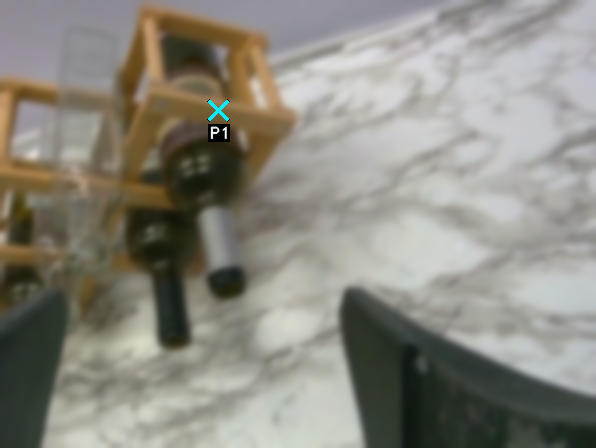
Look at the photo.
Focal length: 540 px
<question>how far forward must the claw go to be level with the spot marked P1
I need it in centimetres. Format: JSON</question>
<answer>{"answer_cm": 25.6}</answer>
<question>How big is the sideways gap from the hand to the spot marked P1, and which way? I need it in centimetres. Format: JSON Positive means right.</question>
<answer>{"right_cm": 0.1}</answer>
